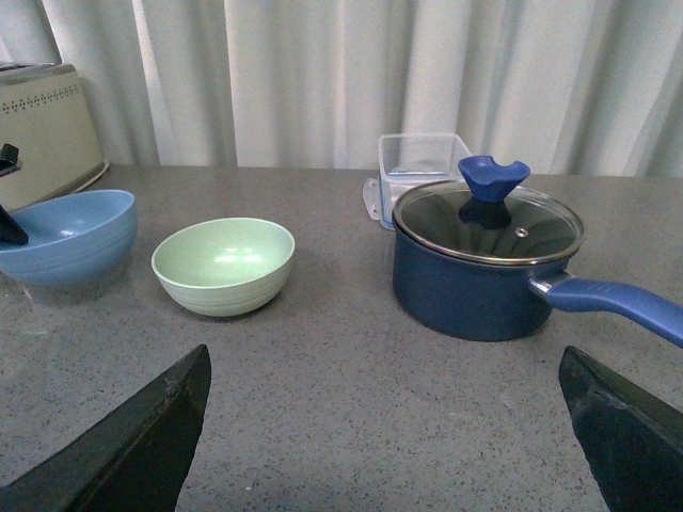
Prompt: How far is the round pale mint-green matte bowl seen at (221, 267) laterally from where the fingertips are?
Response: Close to 140 millimetres to the left.

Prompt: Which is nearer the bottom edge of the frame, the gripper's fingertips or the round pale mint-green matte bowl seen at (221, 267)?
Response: The gripper's fingertips are nearer the bottom of the frame than the round pale mint-green matte bowl seen at (221, 267).

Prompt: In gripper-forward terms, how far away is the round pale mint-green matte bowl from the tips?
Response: Around 320 millimetres to go.

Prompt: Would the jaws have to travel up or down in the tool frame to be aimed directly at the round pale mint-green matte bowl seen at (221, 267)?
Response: The gripper should go down.

